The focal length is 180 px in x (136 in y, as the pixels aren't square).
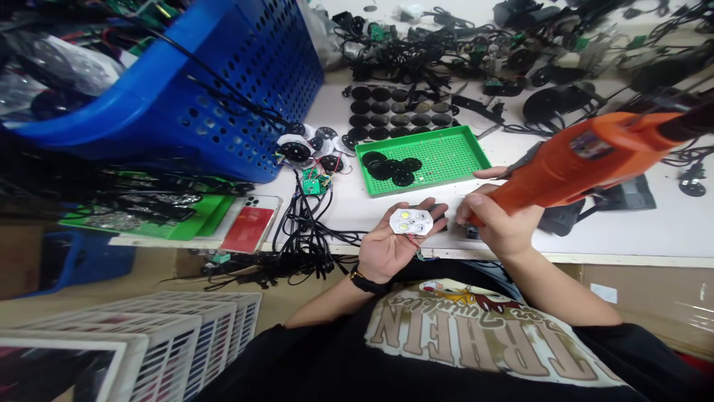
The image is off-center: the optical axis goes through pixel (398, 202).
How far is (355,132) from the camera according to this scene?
0.422 m

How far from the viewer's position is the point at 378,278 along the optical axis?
0.254 metres

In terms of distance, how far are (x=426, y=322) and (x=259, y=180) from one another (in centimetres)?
43.3

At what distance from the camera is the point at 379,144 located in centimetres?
39.0

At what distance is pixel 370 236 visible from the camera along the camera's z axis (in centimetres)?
25.1

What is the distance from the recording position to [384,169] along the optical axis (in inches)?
14.79

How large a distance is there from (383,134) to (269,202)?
1.024 feet

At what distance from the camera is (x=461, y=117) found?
1.399 feet

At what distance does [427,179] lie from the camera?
0.364 metres

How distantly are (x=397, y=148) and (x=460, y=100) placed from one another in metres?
0.223

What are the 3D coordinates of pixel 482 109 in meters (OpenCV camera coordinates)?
(0.195, -0.286, 0.418)

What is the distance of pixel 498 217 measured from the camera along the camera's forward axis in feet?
0.516

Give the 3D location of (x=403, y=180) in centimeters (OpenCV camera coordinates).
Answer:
(1.0, -5.9, 36.6)

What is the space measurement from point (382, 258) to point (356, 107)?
458mm

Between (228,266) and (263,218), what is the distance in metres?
0.448

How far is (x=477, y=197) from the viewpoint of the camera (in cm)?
15.9

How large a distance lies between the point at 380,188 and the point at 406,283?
233 millimetres

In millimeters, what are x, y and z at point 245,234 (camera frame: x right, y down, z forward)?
(-331, 90, 388)

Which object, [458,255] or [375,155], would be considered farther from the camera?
[375,155]
